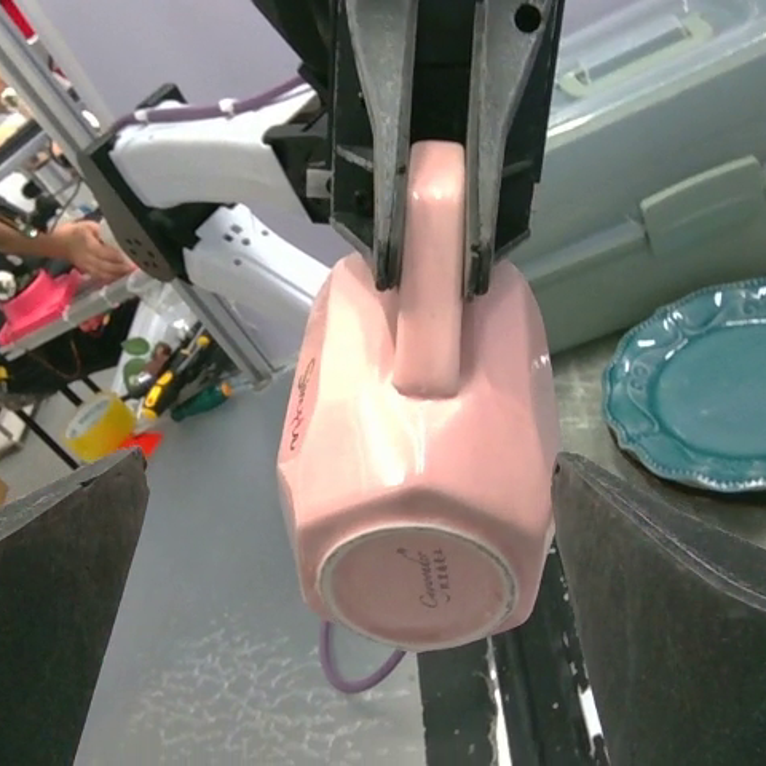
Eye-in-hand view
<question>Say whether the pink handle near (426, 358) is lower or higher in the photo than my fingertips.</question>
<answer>Higher</answer>
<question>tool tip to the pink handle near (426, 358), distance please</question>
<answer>3.3 centimetres</answer>
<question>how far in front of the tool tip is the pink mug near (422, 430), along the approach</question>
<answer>1.1 centimetres</answer>
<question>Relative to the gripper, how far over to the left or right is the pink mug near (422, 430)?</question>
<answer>Right by 1.7 centimetres</answer>
